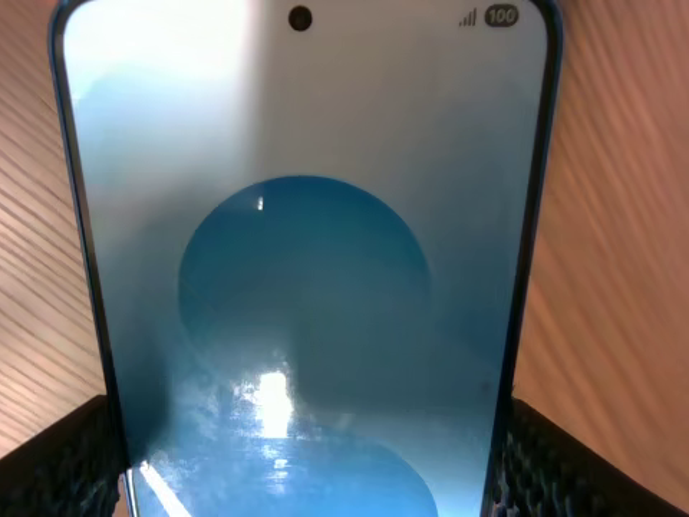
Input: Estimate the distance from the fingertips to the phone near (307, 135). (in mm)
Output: 58 millimeters
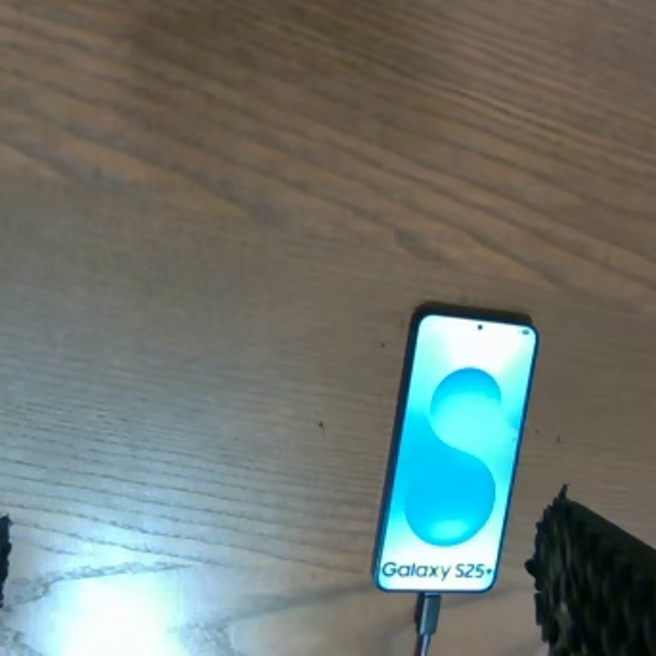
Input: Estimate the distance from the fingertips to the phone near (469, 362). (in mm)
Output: 262 millimeters
